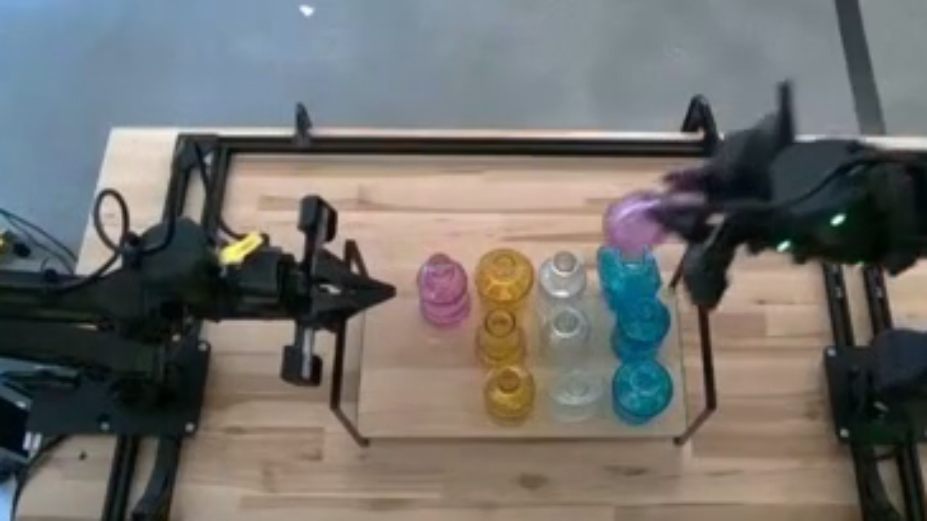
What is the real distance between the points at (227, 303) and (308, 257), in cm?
8.9
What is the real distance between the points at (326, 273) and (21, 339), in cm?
34.0
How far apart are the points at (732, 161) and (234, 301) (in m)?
0.473
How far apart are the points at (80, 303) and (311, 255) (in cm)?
22.0
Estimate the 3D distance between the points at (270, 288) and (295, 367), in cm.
7.9
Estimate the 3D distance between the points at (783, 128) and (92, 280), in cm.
65.4
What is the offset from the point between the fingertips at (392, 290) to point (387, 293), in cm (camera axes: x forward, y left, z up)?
-0.5, 0.4, -0.2
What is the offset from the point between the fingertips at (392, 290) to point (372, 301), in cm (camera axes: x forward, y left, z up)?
-0.2, 1.9, -1.0
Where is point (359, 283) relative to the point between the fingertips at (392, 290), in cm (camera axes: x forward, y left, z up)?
-0.2, 3.1, 0.7
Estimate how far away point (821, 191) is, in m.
0.546
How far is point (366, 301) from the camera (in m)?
0.766
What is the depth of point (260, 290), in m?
0.712
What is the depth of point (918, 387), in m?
0.893
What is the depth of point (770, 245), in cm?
65.7
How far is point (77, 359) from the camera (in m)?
0.872
